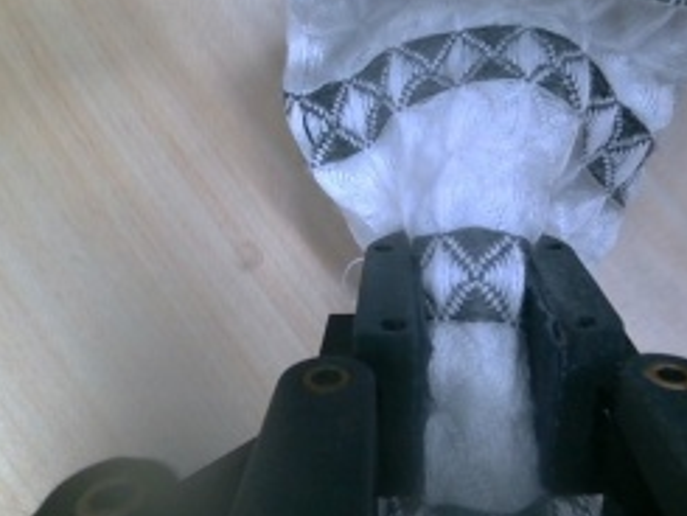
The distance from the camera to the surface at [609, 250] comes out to 5.0 inches.
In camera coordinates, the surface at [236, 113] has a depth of 5.5 inches.
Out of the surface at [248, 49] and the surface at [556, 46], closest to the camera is the surface at [556, 46].
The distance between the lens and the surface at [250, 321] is 5.2 inches.
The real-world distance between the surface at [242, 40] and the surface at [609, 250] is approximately 3.7 inches.
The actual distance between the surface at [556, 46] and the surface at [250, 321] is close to 3.2 inches.
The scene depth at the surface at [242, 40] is 5.6 inches.
